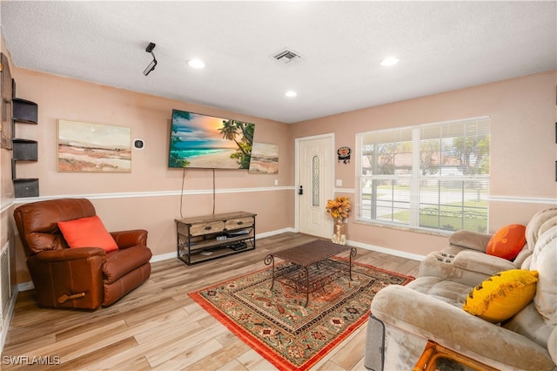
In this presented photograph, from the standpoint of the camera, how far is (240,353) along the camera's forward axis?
1853 mm

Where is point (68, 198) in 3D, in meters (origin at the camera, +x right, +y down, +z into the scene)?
(-2.57, 0.15, 3.08)

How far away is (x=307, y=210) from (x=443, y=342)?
4.32m

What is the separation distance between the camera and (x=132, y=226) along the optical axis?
11.8 ft

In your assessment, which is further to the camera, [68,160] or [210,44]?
[68,160]

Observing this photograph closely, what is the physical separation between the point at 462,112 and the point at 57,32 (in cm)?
457

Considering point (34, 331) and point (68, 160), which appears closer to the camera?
point (34, 331)

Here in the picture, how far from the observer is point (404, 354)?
1.36 meters

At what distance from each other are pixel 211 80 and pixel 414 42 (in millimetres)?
2258

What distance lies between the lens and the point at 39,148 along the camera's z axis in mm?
2926

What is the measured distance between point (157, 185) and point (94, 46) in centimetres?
198

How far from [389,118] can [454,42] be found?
1.94 m

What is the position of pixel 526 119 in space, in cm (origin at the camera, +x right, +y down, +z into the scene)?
(292, -78, 298)

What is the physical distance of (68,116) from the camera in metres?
3.09

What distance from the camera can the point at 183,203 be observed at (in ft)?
13.5

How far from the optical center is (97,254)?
7.66ft

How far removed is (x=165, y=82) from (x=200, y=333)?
2903mm

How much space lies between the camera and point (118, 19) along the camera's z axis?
192 centimetres

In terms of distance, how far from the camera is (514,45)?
2297 mm

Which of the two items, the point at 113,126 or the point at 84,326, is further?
the point at 113,126

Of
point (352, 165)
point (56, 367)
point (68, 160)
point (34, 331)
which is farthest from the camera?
point (352, 165)

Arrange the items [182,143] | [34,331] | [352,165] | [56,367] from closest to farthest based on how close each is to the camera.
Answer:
1. [56,367]
2. [34,331]
3. [182,143]
4. [352,165]

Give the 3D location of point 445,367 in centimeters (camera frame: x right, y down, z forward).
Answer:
(83, 91, 125)
